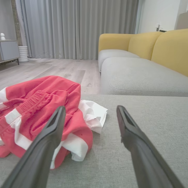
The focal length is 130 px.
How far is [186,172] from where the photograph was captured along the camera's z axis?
18.2 cm

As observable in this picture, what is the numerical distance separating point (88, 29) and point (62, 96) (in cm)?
361.8

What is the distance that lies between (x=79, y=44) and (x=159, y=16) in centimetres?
204.5

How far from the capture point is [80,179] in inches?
6.73

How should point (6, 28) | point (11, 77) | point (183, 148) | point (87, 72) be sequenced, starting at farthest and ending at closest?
point (6, 28) > point (87, 72) > point (11, 77) > point (183, 148)

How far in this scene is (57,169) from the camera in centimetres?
18.3

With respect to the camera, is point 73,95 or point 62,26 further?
point 62,26

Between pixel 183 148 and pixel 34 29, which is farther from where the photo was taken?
pixel 34 29

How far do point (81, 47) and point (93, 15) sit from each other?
0.82 metres

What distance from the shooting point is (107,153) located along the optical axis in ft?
0.69

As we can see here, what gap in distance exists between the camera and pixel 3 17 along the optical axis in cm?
261.2

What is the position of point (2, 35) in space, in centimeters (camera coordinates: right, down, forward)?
(-177.9, -114.7, 242.2)

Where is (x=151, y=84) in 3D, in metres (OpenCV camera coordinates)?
(0.295, -0.048, 0.660)

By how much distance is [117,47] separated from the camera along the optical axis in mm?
2767

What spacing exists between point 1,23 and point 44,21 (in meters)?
1.11

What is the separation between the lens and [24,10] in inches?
128.08

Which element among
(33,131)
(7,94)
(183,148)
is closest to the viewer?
(33,131)

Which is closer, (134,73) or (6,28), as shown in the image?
(134,73)

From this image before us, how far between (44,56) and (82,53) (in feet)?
3.56

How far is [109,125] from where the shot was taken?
0.900ft

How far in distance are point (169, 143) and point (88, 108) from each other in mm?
172

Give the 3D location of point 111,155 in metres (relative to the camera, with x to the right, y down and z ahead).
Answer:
(0.029, 0.102, 0.208)

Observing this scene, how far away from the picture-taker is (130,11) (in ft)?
10.70
